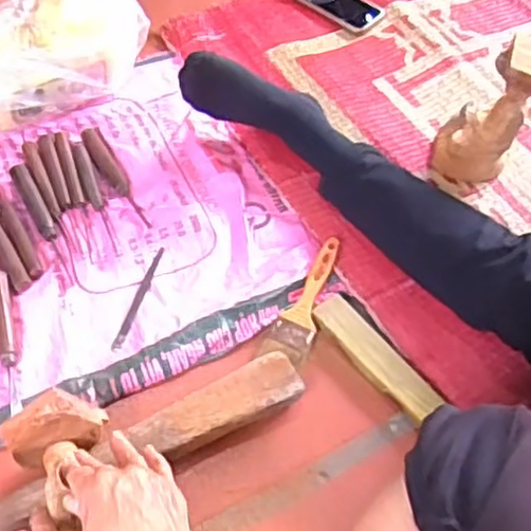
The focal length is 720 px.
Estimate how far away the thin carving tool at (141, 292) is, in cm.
79.1
